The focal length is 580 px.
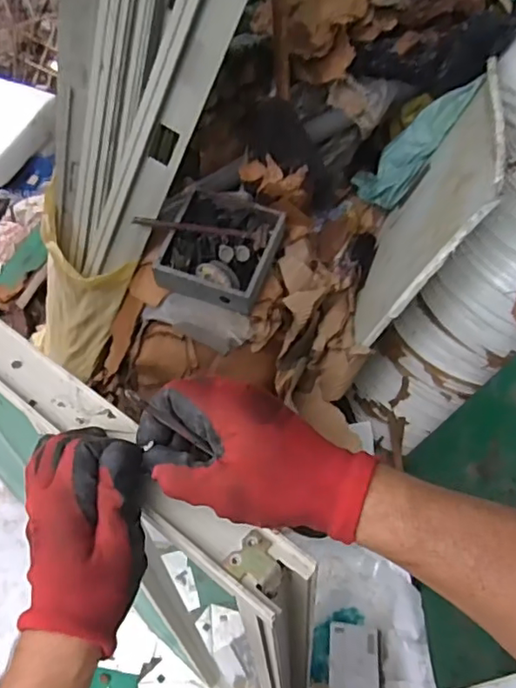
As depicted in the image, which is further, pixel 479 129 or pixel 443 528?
pixel 479 129

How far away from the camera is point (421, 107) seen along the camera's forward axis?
161.2 cm

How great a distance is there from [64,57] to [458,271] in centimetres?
95.9

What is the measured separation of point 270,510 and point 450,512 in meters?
0.104

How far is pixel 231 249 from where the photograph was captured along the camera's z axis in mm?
1399

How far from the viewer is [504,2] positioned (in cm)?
154.2

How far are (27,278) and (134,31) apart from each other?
1.136 meters

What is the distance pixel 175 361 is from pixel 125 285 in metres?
0.244

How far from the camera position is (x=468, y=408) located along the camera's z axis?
1.361 metres

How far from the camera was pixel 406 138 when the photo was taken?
154.7 centimetres

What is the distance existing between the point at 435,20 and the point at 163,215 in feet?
2.427

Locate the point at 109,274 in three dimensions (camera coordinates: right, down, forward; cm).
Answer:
(-37.9, -16.1, 147.9)

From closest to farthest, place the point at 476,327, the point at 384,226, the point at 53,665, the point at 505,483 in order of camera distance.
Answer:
the point at 53,665 < the point at 505,483 < the point at 476,327 < the point at 384,226

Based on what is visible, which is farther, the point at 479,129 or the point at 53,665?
the point at 479,129

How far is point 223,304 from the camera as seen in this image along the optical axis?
4.608 feet

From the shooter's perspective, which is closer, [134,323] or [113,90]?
[113,90]

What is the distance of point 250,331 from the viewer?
143.4cm

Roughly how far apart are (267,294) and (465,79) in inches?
26.19

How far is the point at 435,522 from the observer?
1.076ft

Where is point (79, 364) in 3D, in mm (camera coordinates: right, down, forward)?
(-533, 74, 1699)

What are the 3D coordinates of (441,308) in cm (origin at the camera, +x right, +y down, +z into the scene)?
(41.8, -6.7, 140.3)

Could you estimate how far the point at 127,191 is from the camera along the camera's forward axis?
4.535ft

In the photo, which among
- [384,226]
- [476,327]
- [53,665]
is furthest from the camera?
[384,226]
